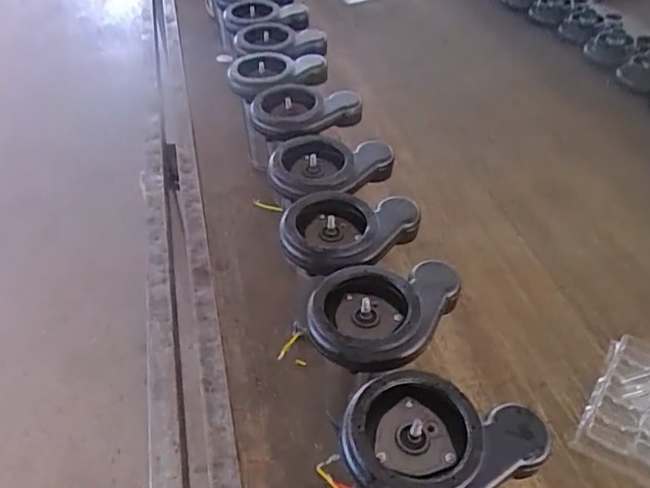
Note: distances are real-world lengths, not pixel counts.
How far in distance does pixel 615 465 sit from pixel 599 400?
0.233 feet

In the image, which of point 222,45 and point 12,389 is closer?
point 222,45

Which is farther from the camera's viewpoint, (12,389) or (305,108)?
(12,389)

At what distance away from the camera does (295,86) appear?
2.893 feet

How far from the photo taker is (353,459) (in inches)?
17.18

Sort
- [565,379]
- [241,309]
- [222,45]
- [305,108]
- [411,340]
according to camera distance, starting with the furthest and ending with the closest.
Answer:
[222,45] → [305,108] → [241,309] → [565,379] → [411,340]

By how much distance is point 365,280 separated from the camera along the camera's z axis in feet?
1.916

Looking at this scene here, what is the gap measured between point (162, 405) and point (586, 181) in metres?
0.839

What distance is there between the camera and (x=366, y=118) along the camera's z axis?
3.562 feet

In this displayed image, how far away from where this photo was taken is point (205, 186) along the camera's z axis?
1027mm

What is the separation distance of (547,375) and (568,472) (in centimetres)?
13.2

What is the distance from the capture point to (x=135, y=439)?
1.469 meters

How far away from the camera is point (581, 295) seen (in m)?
0.810

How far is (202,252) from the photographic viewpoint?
87.5 centimetres

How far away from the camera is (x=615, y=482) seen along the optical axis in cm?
59.0

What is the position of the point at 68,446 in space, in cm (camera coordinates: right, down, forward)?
(-71.0, 55.9, 148.8)

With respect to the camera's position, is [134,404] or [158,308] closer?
[158,308]

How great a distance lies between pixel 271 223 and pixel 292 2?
0.533m

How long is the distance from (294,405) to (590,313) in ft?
1.497

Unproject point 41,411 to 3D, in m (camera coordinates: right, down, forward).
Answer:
(-0.809, 0.478, 1.535)

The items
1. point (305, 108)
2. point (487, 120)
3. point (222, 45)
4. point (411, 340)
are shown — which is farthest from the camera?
point (222, 45)

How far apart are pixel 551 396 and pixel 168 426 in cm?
47.5

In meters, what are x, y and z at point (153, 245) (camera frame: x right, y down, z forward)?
(-0.282, 0.003, 0.882)
